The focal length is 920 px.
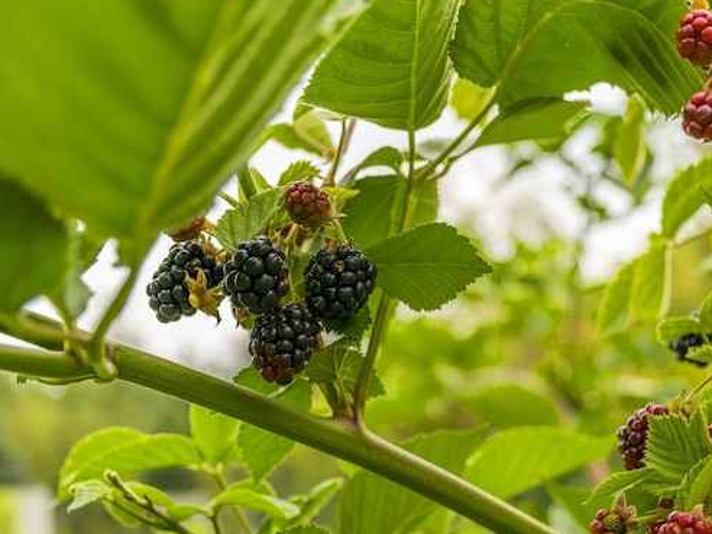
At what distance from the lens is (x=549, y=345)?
3.98 ft

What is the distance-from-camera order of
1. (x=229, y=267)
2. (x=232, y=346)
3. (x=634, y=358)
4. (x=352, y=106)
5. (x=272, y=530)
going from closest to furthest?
(x=229, y=267), (x=352, y=106), (x=272, y=530), (x=634, y=358), (x=232, y=346)

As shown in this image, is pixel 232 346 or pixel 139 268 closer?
pixel 139 268

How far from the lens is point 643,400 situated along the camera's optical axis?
2.53 feet

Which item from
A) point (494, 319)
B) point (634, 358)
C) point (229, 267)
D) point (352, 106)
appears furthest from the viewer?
point (494, 319)

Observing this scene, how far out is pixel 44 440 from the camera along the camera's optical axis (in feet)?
32.4

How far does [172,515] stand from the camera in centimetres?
51

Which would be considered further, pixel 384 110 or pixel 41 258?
pixel 384 110

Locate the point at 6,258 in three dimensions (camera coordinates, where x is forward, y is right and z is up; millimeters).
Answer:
(228, -86, 2)

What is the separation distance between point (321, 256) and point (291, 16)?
162 mm

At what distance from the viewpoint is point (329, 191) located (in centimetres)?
38

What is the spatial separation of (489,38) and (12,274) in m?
0.25

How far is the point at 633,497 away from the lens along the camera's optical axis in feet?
1.14

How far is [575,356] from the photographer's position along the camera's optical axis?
1190mm

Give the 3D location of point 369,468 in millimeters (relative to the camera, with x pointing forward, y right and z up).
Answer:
(367, 5, -80)

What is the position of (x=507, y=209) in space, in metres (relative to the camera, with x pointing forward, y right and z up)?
(1.77, 0.29, 0.11)

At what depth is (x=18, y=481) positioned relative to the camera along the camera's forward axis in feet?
31.5

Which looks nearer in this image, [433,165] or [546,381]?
[433,165]

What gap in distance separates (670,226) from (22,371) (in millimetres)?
453

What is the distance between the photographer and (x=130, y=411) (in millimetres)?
9066

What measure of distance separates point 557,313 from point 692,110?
3.09 ft

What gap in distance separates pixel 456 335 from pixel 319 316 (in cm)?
99

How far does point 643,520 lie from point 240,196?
208 mm
